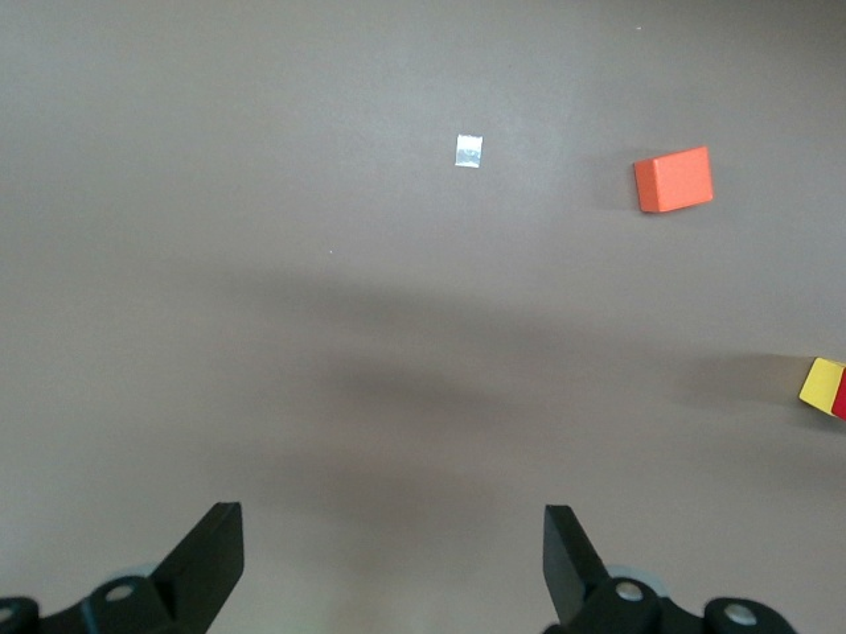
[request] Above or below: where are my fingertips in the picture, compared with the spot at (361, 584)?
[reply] above
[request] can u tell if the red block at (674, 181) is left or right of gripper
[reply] right
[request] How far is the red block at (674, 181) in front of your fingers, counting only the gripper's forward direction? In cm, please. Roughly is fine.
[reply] about 31 cm
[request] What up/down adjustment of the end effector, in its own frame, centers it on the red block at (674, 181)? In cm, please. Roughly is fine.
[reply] 16 cm up
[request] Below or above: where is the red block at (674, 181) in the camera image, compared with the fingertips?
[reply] above
